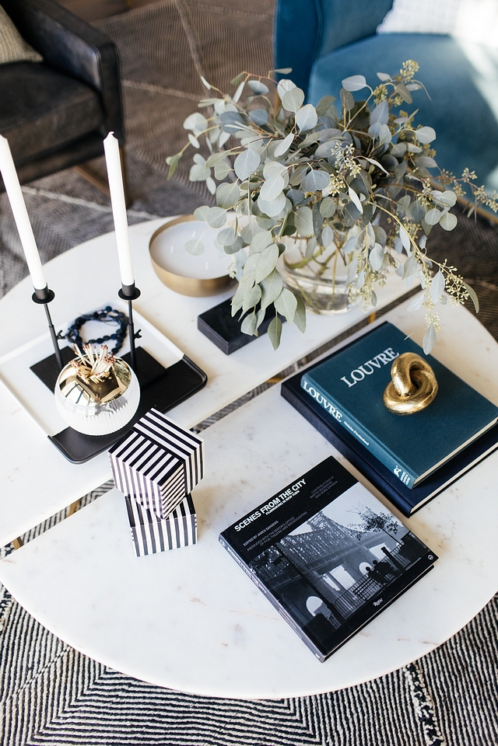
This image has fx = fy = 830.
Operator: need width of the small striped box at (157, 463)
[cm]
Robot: Close to 11.6 cm.
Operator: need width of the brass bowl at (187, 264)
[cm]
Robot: Close to 15.1 cm.
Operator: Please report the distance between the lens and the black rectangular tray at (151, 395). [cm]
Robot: That's 125.3 cm.
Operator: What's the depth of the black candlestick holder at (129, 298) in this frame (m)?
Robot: Estimated at 1.111 m.
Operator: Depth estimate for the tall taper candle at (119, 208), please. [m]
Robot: It's roughly 1.029 m from the lens.
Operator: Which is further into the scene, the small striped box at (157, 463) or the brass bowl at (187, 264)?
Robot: The brass bowl is further away.
